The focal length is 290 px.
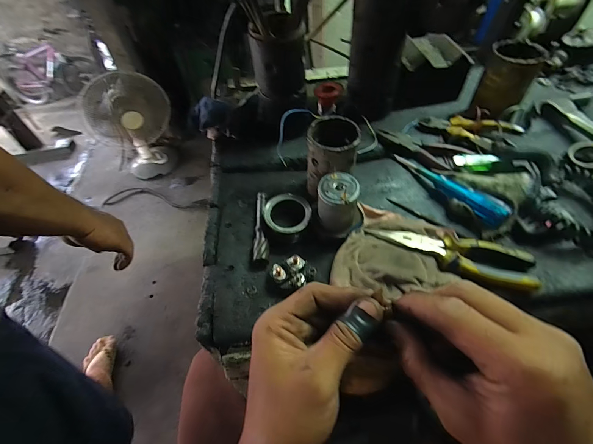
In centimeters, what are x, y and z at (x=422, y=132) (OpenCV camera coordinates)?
(22.5, -16.0, 52.7)

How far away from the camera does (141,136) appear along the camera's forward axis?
1731 mm

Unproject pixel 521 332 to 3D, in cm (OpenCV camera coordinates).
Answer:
(12.1, 6.0, 15.9)

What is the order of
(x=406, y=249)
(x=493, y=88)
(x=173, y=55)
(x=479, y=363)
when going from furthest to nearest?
(x=173, y=55) → (x=493, y=88) → (x=406, y=249) → (x=479, y=363)

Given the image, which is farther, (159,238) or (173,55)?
(173,55)

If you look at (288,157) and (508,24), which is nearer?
(288,157)

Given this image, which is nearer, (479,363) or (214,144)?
(479,363)

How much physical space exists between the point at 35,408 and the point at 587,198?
85.4 centimetres

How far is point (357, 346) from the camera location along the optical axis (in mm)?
194

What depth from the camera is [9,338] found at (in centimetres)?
39.7

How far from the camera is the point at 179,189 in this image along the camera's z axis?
185.3cm

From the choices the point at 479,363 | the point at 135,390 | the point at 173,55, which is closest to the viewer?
the point at 479,363

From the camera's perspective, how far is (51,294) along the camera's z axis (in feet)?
5.67

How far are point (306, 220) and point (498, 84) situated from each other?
38.9 cm

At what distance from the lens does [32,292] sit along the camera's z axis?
5.640 feet

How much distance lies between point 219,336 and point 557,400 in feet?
0.96

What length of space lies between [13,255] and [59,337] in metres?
1.09

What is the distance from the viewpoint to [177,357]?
110.6 centimetres

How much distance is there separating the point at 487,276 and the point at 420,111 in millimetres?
364

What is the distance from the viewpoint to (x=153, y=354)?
42.33 inches

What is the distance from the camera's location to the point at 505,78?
1.507 ft

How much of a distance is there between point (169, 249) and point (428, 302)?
1.49 meters

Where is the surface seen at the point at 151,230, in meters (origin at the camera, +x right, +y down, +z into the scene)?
(-0.819, 0.051, 1.659)
